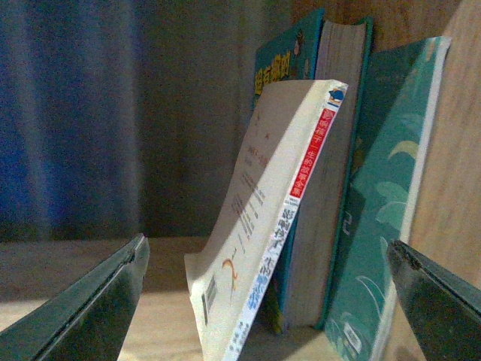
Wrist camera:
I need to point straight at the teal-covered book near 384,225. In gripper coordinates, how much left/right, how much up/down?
7.8 cm to the right / 4.2 cm down
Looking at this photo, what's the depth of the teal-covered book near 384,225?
18.1 cm
